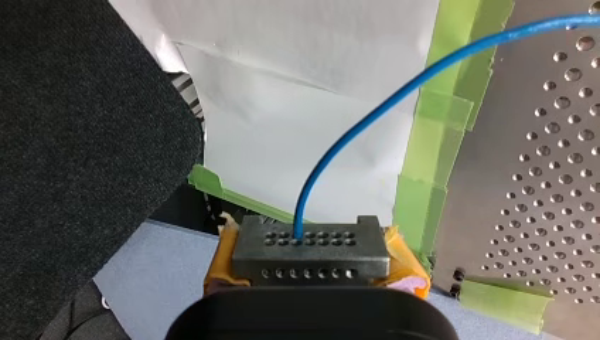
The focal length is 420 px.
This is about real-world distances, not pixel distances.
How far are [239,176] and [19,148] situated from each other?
9.15 inches

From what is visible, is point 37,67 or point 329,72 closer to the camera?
point 329,72

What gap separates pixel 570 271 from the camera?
0.36 m

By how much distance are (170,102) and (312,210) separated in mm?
206

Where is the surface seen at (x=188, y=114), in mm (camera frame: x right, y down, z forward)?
(-136, -82, 513)

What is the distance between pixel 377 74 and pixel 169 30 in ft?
0.80

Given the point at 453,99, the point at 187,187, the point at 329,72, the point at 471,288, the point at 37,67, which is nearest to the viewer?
the point at 453,99

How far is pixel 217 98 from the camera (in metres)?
0.48

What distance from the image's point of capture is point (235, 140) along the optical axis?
19.71 inches

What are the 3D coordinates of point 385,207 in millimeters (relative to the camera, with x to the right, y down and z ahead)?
(84, 25, 425)

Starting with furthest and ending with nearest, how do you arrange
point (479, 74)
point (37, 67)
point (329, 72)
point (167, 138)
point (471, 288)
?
point (167, 138)
point (471, 288)
point (37, 67)
point (329, 72)
point (479, 74)

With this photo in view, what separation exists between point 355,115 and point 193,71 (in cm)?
21.1

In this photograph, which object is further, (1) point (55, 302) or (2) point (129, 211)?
(2) point (129, 211)

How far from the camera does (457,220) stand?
38.8 centimetres

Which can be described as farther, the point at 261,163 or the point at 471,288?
the point at 261,163

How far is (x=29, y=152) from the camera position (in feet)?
1.28

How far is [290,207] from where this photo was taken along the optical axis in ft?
1.70

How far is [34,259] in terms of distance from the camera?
39.9cm

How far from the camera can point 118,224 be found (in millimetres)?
456

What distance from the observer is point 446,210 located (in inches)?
15.21

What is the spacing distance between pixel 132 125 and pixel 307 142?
194 mm

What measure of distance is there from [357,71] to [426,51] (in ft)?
0.20

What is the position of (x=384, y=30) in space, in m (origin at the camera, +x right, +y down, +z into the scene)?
(0.059, -0.108, 0.304)
